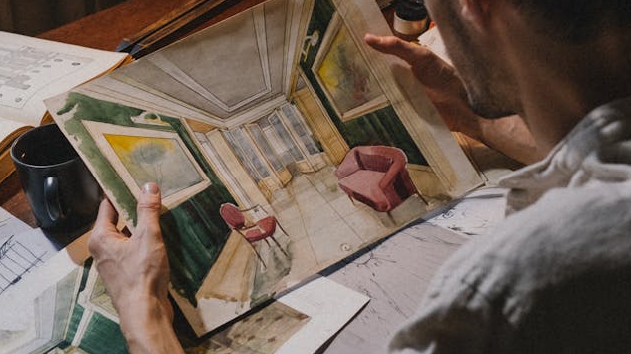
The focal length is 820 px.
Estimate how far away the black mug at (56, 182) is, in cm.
84.8
